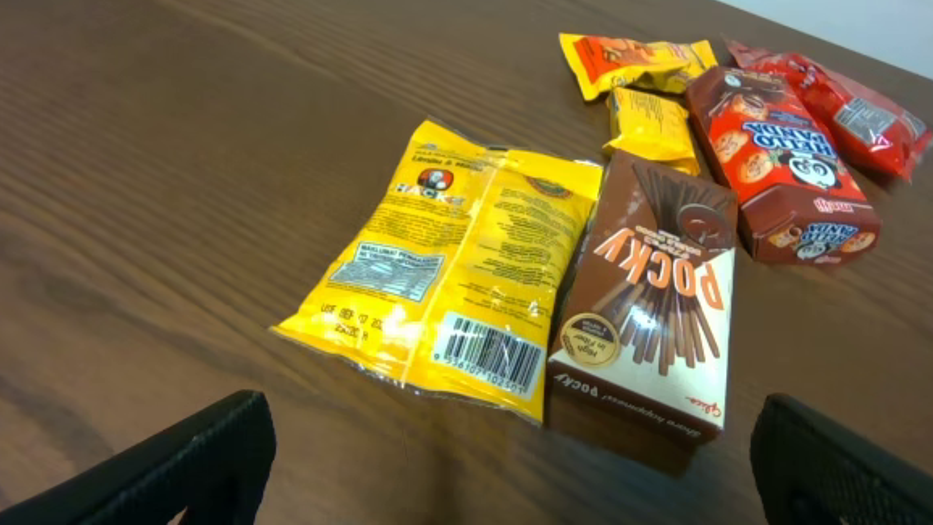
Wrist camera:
**If the photo is rotated 180 degrees, on which side of the yellow packet located at (428, 306) does the red foil packet located at (883, 138) appear, left or right?**
left

**Putting the yellow packet located at (428, 306) into the spot the red foil packet located at (883, 138) currently occupies means moving it which way in the image, left or right?**
right

**If the photo were rotated 90 degrees clockwise, which would be further right: the red foil packet located at (883, 138) or the yellow packet located at (428, 306)?**
the red foil packet

**Suppose scene points in front of the lens get negative z values. Which object's z is the maximum of the two, the yellow packet located at (428, 306) or the red foil packet located at (883, 138)?**
the yellow packet

**Suppose the picture is drawn on a screen starting at its bottom row. Which shows up first, the red foil packet located at (883, 138) or the yellow packet located at (428, 306)?**
the yellow packet

